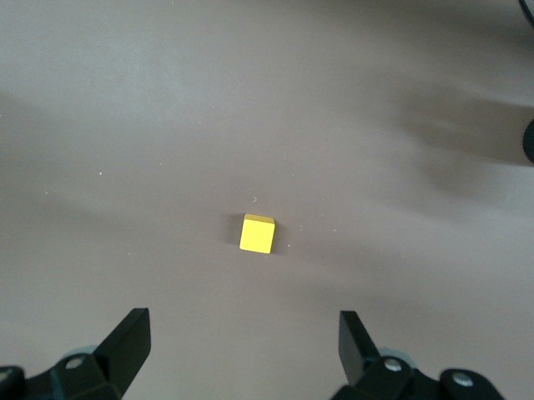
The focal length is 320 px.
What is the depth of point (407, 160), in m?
0.544
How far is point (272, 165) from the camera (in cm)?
54.6
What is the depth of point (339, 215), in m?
0.558
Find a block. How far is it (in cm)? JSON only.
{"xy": [257, 233], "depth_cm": 50.7}
